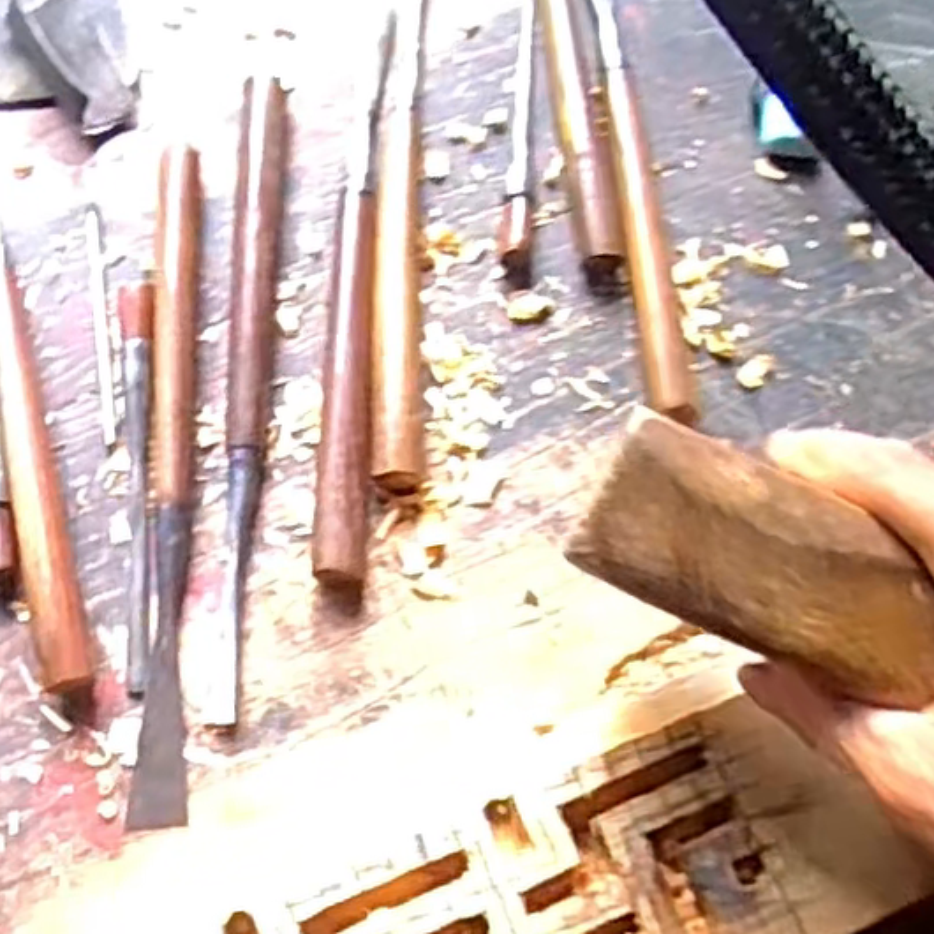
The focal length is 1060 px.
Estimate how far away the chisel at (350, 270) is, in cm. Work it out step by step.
Edge pixels: (386, 14), (354, 595)
Real size ≈ 22.3 cm
Size in the image = sqrt((386 - 354)^2 + (595 - 14)^2) = 582 px
Distance from the camera = focal length * real size / size in the image = 1060 * 22.3 / 582 = 40.6 cm
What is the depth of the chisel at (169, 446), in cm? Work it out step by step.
Edge pixels: (174, 144), (156, 830)
Real size ≈ 24.6 cm
Size in the image = sqrt((174 - 156)^2 + (830 - 144)^2) = 686 px
Distance from the camera = focal length * real size / size in the image = 1060 * 24.6 / 686 = 38.0 cm
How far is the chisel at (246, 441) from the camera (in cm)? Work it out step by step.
Edge pixels: (267, 74), (225, 733)
Real size ≈ 24.4 cm
Size in the image = sqrt((267 - 225)^2 + (733 - 74)^2) = 660 px
Distance from the camera = focal length * real size / size in the image = 1060 * 24.4 / 660 = 39.2 cm
